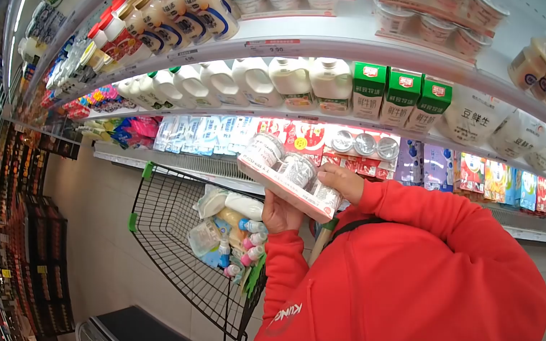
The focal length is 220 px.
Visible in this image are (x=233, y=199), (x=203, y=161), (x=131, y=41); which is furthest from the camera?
(x=203, y=161)

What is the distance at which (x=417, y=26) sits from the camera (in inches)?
9.65

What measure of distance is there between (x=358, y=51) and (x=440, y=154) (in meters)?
0.626

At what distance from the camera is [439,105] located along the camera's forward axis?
38.1 centimetres

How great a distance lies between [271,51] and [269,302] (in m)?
0.492

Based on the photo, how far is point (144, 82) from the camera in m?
0.671

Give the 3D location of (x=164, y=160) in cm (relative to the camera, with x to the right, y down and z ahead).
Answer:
(-65.8, -7.0, 123.3)

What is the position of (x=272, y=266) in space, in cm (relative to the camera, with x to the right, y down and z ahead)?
(-0.4, 19.9, 43.6)

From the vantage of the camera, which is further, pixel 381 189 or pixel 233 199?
pixel 233 199

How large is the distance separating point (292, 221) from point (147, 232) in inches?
33.14

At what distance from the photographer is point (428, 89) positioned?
37.0 cm

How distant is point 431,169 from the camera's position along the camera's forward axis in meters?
0.697

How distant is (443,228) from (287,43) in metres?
0.425

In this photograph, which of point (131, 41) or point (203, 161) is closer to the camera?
point (131, 41)

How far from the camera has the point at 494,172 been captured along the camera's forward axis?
53.4 cm

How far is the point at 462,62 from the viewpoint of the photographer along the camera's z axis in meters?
0.247

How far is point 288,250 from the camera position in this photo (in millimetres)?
427

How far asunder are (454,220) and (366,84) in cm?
33.4

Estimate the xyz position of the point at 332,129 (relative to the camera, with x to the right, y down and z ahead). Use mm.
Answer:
(198, -137, 717)

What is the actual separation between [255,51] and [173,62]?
0.225m

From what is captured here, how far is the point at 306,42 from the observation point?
34.1 centimetres

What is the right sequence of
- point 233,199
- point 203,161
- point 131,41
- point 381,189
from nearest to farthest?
point 381,189 < point 131,41 < point 233,199 < point 203,161
